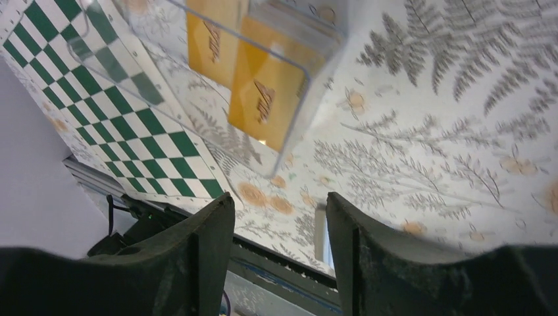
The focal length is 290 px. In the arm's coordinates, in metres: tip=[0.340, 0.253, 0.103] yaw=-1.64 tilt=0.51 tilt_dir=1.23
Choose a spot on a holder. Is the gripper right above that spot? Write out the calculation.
Holder: at (196, 106)
Where the gripper would land: (343, 107)
Error right in the picture ≈ -0.152 m
Error up in the picture ≈ -0.043 m
Picture right, in the arm's axes = (cos(yaw), sin(yaw)) = (cos(-1.64), sin(-1.64)) = (-0.069, -0.998)
Picture up, in the arm's axes = (-sin(yaw), cos(yaw)) = (0.998, -0.069)
Move = error right · picture right + error up · picture up = -0.152 · (-0.069, -0.998) + (-0.043) · (0.998, -0.069) = (-0.032, 0.155) m
New position = tip + move = (0.340, 0.253) + (-0.032, 0.155) = (0.308, 0.408) m
Length of the move = √((-0.032)² + 0.155²) = 0.158 m
Lined up (within 0.02 m)? 0.158 ≥ 0.02, so no
